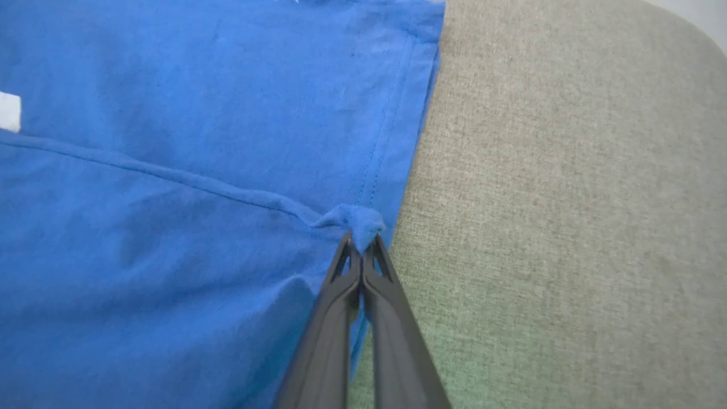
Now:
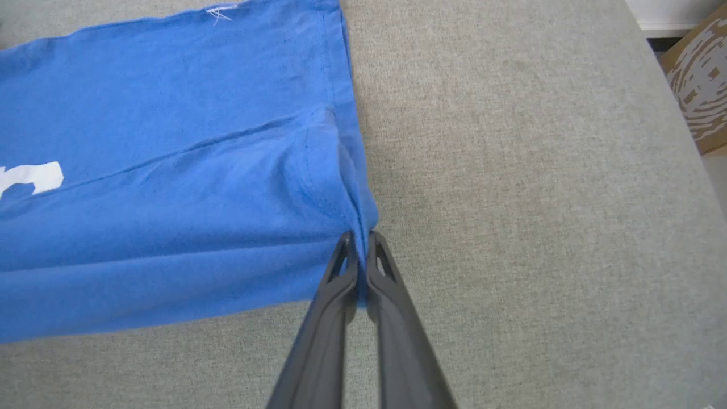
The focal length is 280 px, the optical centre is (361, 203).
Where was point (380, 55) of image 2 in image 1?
[479, 182]
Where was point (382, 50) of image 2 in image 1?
[484, 175]
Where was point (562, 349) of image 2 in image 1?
out of view
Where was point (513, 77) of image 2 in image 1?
[652, 282]
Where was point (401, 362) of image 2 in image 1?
on the gripper
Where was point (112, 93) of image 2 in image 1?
[76, 102]
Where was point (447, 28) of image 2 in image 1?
[580, 171]
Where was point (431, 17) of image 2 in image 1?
[561, 146]
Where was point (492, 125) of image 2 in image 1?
[610, 356]
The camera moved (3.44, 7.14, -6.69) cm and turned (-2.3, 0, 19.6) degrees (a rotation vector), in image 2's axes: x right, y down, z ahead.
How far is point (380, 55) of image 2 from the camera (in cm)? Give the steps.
In image 1: (479, 182)
Lens distortion: small
Corrected for the turn = (479, 182) rotated by (2.3, 0, -19.6) degrees = (464, 132)
Parallax in x = 464 - 380 = 84 px
Pixels from centre = 464 - 361 = 103 px
Depth = (focal length × move right - pixels from centre × move ahead) / parallax = (280 × 3.44 - 103 × (-6.69)) / 84 = (963.2 - (-689.07)) / 84 = 1652.27 / 84 = 19.7 cm
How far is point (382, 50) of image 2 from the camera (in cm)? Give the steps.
In image 1: (484, 175)
Lens distortion: small
Corrected for the turn = (484, 175) rotated by (2.3, 0, -19.6) degrees = (466, 124)
Parallax in x = 466 - 382 = 84 px
Pixels from centre = 466 - 361 = 105 px
Depth = (focal length × move right - pixels from centre × move ahead) / parallax = (280 × 3.44 - 105 × (-6.69)) / 84 = (963.2 - (-702.45)) / 84 = 1665.65 / 84 = 19.8 cm
